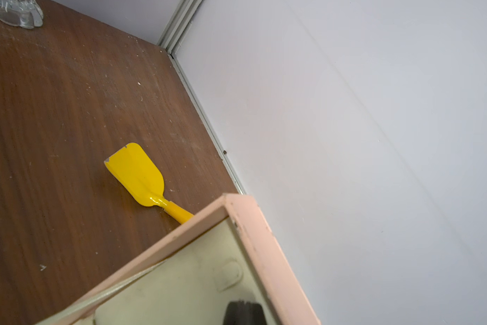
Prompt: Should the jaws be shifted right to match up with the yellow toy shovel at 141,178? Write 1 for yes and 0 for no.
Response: 0

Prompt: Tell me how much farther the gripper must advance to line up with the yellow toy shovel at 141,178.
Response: Approx. 26 centimetres.

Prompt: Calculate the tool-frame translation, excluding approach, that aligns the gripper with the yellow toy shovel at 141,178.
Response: 14 centimetres left / 8 centimetres down.

